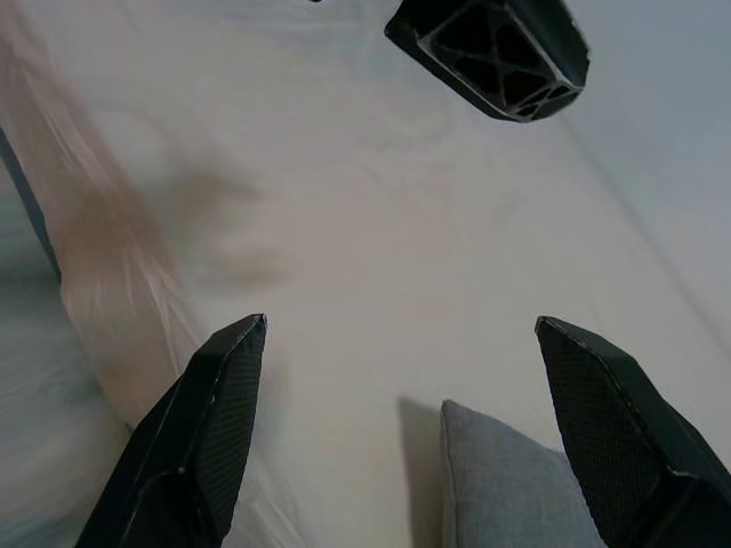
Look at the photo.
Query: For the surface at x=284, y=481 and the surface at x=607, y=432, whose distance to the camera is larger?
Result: surface at x=284, y=481
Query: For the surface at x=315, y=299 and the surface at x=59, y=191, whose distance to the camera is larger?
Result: surface at x=59, y=191
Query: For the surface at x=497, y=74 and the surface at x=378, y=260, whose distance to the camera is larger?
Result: surface at x=378, y=260
